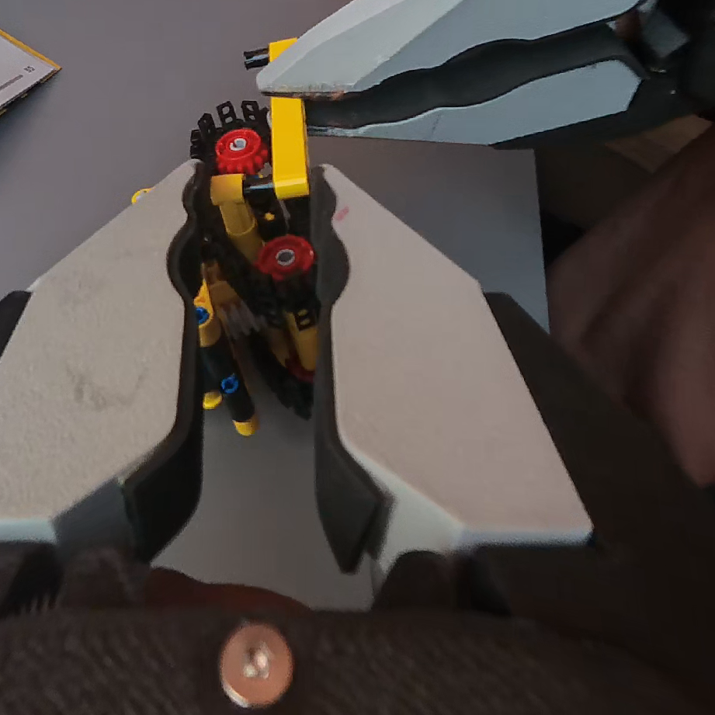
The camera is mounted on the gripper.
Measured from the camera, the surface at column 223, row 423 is 0.20 meters away.
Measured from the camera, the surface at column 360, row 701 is 0.06 meters away.
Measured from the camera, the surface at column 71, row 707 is 0.05 meters away.
